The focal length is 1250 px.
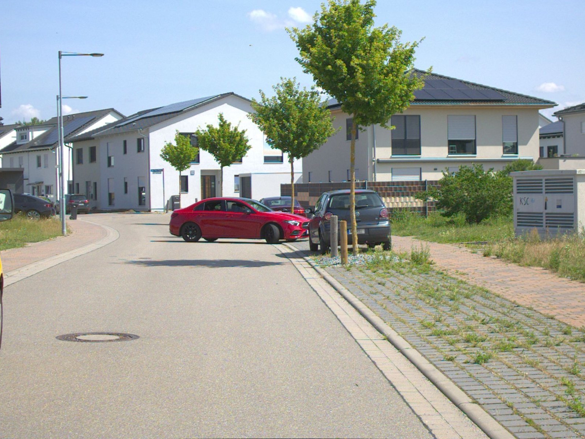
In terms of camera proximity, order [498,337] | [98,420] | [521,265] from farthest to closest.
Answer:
1. [521,265]
2. [498,337]
3. [98,420]

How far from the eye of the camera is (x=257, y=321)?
578 inches

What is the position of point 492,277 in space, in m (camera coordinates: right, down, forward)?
(3.22, 0.92, 20.18)

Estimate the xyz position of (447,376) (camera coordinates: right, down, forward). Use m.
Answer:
(1.29, 1.29, 10.41)

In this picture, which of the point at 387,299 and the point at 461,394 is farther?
the point at 387,299

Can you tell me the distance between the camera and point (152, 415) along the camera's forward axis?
8.64 meters

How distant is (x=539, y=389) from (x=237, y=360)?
293 cm

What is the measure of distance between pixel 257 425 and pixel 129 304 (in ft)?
29.1

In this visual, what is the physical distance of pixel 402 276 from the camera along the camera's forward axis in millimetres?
21214

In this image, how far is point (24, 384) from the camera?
9933mm

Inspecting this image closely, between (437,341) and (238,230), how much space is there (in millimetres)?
26504

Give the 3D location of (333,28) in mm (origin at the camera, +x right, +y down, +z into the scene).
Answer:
(834, -3823, 25284)

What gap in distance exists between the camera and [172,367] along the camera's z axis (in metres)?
11.0

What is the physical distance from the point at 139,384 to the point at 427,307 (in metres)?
6.30

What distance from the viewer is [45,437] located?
7.83 m

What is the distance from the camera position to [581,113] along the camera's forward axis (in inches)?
3087

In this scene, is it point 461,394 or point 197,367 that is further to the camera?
point 197,367

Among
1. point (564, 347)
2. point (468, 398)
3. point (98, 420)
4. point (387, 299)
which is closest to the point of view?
point (98, 420)

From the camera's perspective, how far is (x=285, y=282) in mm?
20836

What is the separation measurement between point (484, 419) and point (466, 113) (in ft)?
193

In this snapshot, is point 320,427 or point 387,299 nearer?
point 320,427

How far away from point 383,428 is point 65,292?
10.8 meters

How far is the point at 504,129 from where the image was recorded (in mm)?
66976
